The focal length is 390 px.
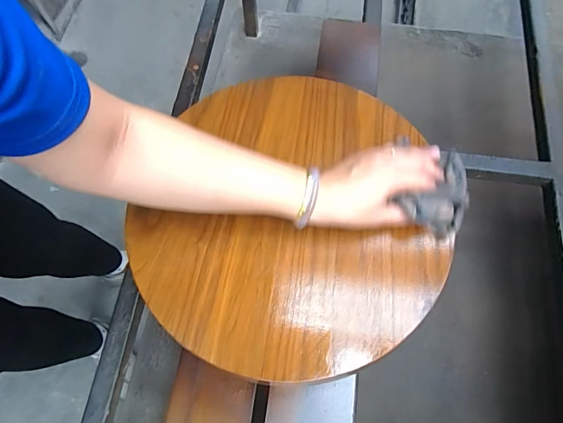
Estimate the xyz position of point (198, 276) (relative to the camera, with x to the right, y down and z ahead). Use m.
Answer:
(-0.100, 0.079, 0.469)

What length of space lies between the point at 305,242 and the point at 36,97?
312mm

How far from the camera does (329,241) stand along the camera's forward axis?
18.98 inches

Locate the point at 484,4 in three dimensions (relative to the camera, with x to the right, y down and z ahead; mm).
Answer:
(856, -872, 1659)

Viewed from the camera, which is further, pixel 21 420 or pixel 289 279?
pixel 21 420

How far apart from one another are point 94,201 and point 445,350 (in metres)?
1.12

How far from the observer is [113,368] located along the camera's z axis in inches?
20.96

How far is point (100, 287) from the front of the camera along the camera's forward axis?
3.901 feet

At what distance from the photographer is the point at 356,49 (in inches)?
27.96

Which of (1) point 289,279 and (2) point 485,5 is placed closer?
(1) point 289,279

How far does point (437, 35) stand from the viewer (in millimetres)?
1043

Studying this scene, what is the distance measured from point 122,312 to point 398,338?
0.38 m

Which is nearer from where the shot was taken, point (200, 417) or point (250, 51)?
point (200, 417)

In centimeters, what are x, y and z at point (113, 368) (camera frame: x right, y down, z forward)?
(-23.0, 21.5, 53.2)

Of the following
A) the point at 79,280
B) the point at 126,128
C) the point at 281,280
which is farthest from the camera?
the point at 79,280

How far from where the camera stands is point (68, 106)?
0.29m

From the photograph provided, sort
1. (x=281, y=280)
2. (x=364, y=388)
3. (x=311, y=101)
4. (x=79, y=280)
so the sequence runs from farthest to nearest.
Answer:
1. (x=79, y=280)
2. (x=364, y=388)
3. (x=311, y=101)
4. (x=281, y=280)

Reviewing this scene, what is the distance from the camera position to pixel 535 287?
0.75 meters

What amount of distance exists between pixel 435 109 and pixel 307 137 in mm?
550

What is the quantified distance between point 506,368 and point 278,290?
1.630ft

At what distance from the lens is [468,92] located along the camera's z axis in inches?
37.88

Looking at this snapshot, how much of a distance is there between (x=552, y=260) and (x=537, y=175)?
229mm

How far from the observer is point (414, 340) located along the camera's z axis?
746 mm
